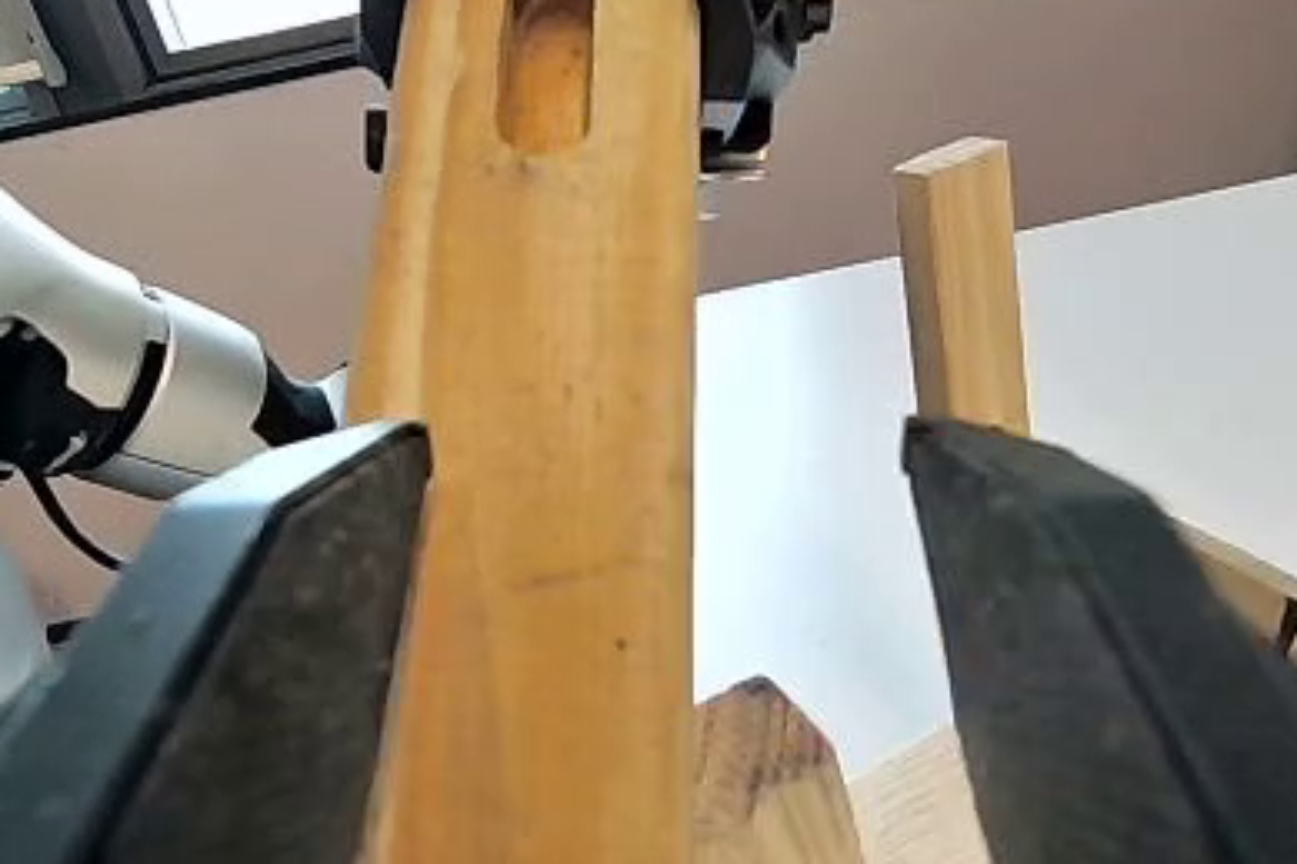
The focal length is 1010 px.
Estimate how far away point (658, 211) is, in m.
0.127
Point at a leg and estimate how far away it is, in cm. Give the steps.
Position in the image: (535, 365)
Edge pixels: (366, 328), (696, 332)
Size in the image = √((696 − 366)² + (332 − 328)²) = 330 px
Actual size ≈ 4.0 cm
Depth = focal length × actual size / size in the image = 1010 × 4.0 / 330 = 12.2 cm
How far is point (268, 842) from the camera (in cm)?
6.7
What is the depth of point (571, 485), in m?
0.113
